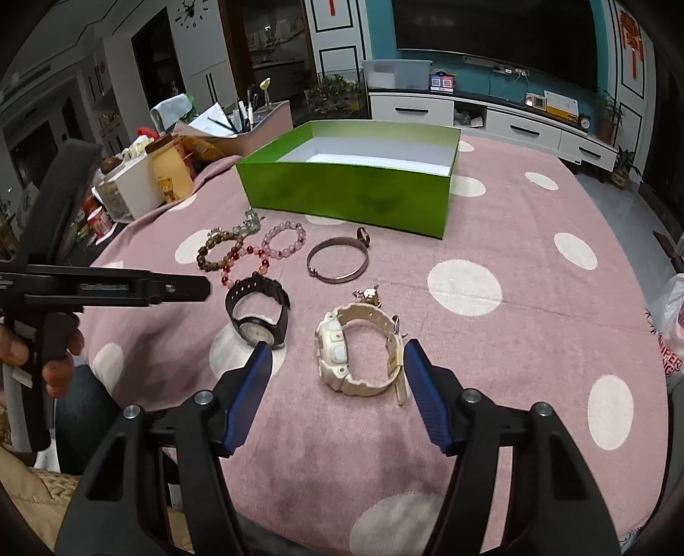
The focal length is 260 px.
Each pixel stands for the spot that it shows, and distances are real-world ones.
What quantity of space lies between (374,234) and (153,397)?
0.920ft

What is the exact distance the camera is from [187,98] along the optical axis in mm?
551

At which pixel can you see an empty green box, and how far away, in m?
[350, 191], 0.275 m

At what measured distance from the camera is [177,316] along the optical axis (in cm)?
23.7

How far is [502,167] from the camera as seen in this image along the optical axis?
385 mm

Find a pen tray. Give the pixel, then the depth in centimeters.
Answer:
(256, 128), 50.1 centimeters

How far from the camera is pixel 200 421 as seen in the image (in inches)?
2.47

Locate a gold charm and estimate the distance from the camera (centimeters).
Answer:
[367,295], 21.3 centimeters

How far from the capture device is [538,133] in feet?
4.018

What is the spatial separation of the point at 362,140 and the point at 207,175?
12.75 inches

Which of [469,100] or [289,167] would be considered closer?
[289,167]

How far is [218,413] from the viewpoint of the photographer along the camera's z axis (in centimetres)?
6.9

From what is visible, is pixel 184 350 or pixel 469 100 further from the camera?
pixel 469 100

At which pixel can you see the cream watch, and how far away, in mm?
(359, 355), 190 mm

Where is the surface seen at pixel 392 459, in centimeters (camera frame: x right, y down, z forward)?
(3.4, 11.4, 13.3)

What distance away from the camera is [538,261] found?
0.737 feet

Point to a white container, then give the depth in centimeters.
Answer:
(132,188), 38.7 centimeters

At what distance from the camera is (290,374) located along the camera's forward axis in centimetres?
18.5

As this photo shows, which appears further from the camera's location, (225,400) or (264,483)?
(264,483)

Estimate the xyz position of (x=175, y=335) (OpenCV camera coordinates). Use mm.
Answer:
(-161, 57, 220)

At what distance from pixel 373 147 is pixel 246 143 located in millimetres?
288

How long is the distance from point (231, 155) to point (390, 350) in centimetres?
57.7
